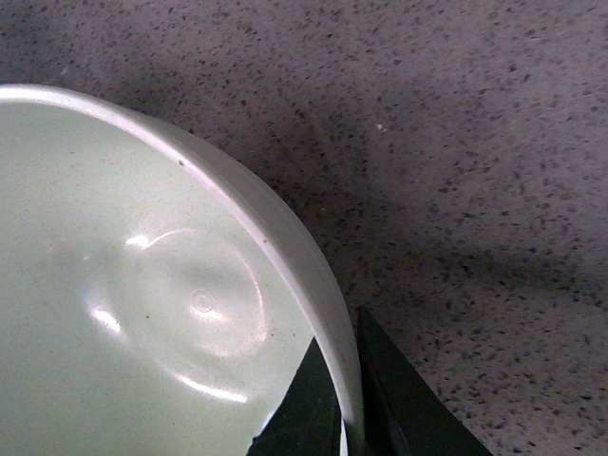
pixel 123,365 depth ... 14 centimeters
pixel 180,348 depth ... 14 centimeters
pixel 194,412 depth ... 14 centimeters
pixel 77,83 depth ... 18 centimeters
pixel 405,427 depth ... 6 centimeters
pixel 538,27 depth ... 14 centimeters
